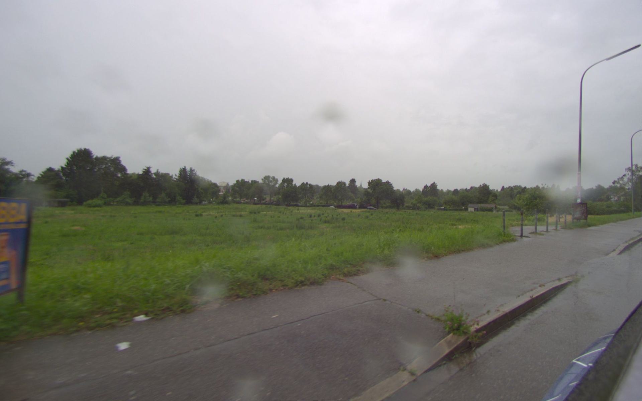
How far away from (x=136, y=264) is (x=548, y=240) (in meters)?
17.8

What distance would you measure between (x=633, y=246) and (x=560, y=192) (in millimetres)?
49843

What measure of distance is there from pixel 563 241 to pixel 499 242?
2.88 metres

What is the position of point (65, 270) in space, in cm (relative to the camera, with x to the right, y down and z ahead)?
(-1139, 322, 1503)

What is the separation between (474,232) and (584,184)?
11.9m

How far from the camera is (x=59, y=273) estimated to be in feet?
48.8

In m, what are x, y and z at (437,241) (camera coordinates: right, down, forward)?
(3.08, 1.11, 8.47)

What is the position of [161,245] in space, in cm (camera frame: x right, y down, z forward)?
(-1179, 354, 2525)

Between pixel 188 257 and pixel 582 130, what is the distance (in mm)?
23268

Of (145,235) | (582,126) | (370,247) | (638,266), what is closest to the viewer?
(370,247)

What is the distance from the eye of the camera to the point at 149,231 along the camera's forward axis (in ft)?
111

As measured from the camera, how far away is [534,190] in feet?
180

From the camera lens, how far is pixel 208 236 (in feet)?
105

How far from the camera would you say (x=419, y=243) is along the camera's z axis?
7.93 metres

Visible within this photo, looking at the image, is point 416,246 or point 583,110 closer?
point 416,246

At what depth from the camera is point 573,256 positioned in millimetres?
8806

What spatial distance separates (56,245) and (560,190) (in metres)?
63.8

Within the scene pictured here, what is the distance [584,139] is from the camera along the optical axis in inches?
710

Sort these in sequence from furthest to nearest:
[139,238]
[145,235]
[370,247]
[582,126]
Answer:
[145,235], [139,238], [582,126], [370,247]

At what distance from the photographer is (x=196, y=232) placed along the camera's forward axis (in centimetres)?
3408

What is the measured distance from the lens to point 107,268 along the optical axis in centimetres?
1573

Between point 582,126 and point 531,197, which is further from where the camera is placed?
point 531,197

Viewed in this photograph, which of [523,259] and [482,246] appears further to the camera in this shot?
[482,246]
